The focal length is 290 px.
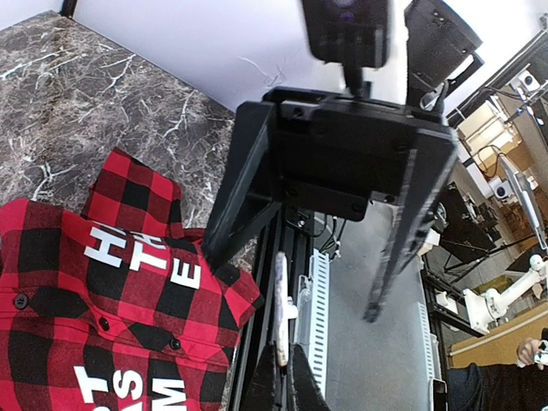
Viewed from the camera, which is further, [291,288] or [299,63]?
[299,63]

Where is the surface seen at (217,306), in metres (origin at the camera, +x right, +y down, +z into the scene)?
(-0.058, 0.114, 0.309)

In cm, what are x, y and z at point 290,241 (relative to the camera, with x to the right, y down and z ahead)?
(3.9, 6.9, 53.4)

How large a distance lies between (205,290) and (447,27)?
1.043 feet

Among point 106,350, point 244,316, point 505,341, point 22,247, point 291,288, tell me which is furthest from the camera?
point 505,341

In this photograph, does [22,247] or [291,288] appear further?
[291,288]

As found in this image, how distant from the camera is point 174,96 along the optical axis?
575mm

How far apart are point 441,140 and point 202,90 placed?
685mm

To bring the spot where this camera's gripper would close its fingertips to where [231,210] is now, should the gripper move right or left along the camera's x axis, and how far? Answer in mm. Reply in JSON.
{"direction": "left", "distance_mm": 18}

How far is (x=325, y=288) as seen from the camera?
51.8 centimetres

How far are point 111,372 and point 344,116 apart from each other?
0.258 metres

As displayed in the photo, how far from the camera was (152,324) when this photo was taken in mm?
256

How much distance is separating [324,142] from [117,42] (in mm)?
750

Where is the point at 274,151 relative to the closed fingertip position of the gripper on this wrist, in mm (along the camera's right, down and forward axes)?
(0, -82, 62)

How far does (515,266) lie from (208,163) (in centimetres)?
306.6

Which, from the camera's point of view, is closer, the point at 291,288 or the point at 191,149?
the point at 291,288

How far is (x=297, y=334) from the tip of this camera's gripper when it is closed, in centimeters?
36.6

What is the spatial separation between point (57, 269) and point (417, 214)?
0.781 feet

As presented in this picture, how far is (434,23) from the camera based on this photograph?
0.141 m

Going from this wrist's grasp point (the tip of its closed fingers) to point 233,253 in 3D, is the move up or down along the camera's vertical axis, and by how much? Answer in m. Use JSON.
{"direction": "up", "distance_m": 0.032}

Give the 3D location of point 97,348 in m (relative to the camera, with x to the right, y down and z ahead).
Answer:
(-0.143, 0.120, 0.195)

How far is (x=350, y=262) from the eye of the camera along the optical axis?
60.4cm

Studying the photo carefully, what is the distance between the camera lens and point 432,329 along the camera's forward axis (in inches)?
25.94

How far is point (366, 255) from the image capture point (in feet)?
2.146

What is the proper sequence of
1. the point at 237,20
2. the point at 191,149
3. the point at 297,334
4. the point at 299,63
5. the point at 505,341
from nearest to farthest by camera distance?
the point at 297,334 < the point at 191,149 < the point at 237,20 < the point at 299,63 < the point at 505,341

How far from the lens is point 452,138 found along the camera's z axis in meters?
0.109

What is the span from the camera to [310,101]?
0.151m
